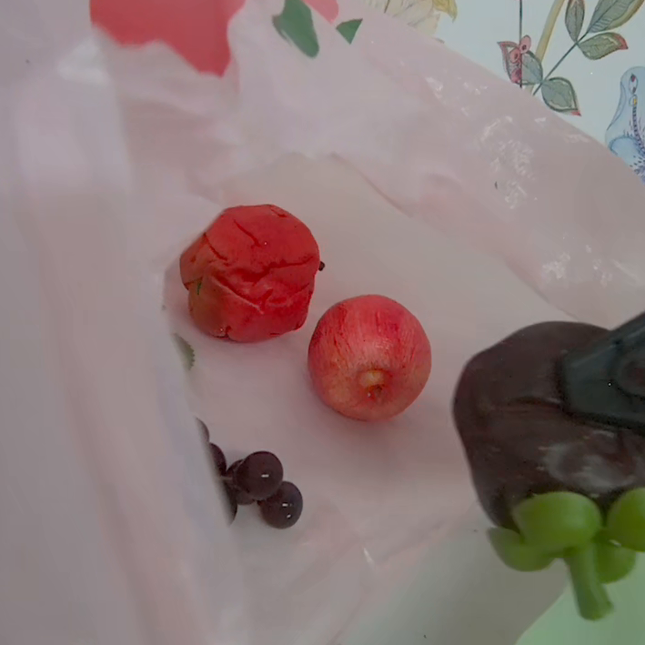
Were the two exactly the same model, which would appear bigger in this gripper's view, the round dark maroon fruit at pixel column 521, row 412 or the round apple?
The round dark maroon fruit.
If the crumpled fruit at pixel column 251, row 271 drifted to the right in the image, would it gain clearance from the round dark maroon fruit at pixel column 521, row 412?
No.
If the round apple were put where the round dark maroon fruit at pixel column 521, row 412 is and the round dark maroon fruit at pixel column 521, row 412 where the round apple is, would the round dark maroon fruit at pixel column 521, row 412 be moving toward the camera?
No.
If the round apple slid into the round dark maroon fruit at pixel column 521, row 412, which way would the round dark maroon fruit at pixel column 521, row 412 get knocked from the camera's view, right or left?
Right.
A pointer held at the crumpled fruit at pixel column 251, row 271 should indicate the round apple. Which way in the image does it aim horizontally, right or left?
Right.
